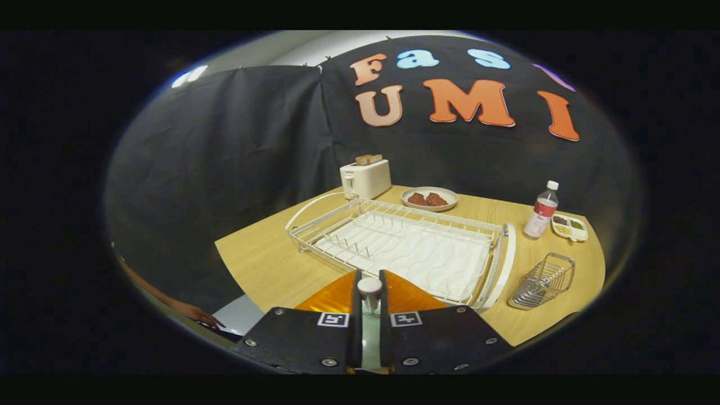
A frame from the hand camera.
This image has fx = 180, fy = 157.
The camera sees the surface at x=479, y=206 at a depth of 22.2 in.
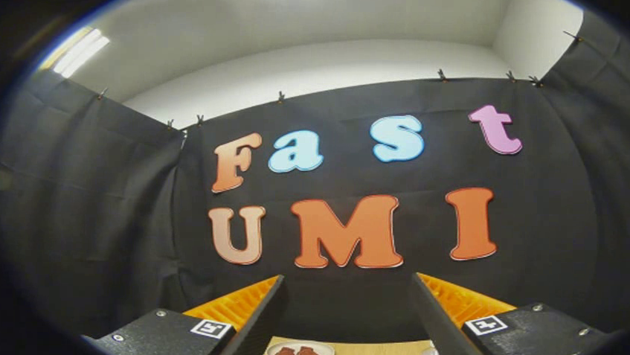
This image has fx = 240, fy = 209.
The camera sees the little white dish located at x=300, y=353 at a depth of 22.4 in.
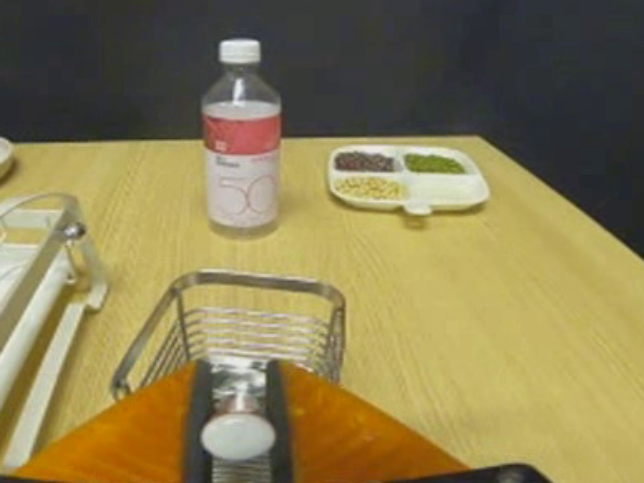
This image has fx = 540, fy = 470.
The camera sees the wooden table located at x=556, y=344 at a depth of 14.0 in.
